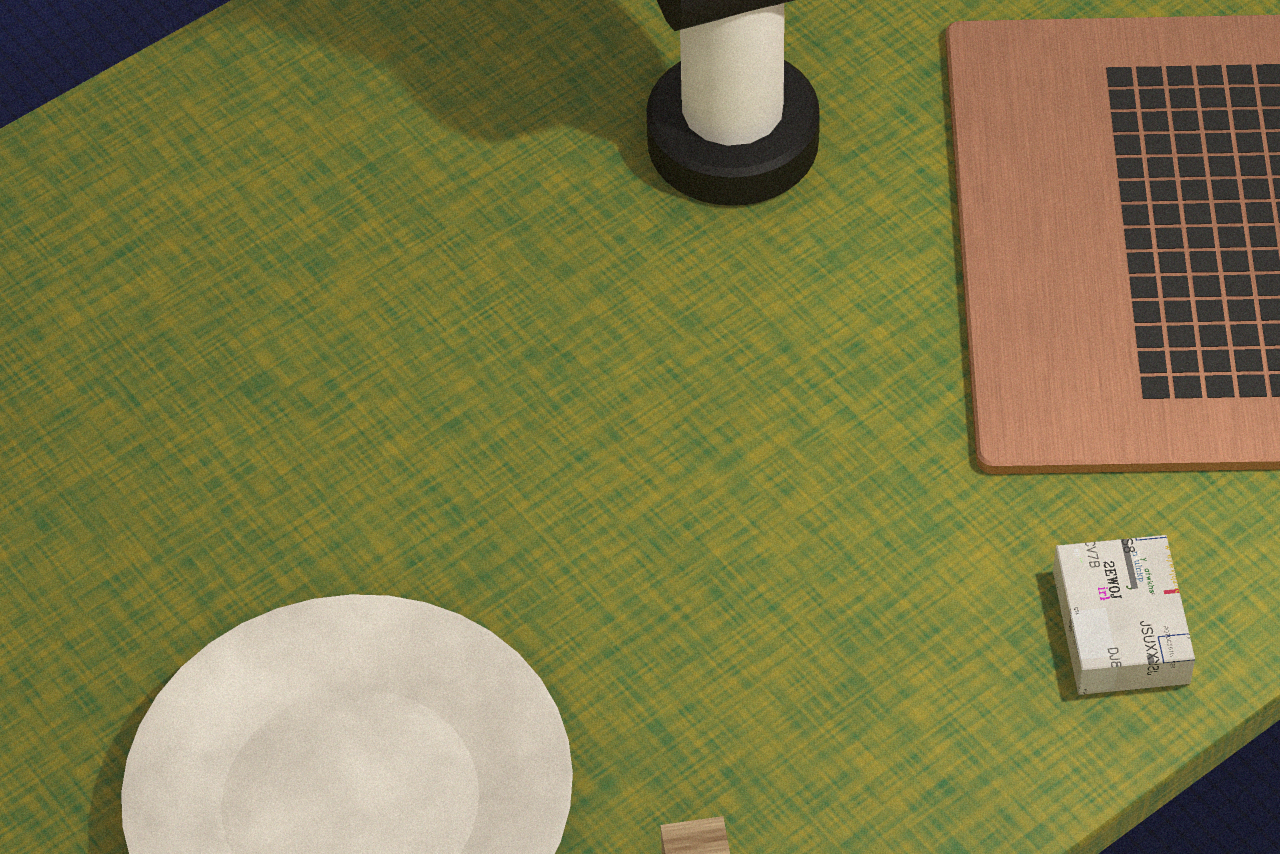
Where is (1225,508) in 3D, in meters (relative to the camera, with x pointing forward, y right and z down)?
(1.975, 0.340, 0.047)

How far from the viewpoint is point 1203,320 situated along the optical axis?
6.696 feet

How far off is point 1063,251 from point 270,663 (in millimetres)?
549

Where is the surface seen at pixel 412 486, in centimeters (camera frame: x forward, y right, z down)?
(200.0, -13.4, 3.5)

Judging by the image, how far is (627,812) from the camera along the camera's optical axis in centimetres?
186.6

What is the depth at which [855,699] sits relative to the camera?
1905 mm

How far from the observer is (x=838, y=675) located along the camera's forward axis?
75.38 inches

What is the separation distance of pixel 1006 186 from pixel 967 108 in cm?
6.8

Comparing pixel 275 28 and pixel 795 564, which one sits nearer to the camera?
pixel 795 564

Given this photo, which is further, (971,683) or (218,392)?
(218,392)

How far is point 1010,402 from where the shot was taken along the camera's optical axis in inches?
79.13

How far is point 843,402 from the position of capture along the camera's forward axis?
6.654ft

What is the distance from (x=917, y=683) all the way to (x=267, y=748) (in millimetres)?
365

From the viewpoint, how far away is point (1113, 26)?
218.6 centimetres

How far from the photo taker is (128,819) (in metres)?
1.847

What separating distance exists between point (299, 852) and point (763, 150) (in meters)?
0.541

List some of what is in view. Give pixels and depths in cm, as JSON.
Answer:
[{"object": "laptop", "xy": [1120, 240], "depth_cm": 208.1}]

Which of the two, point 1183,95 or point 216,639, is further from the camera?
point 1183,95
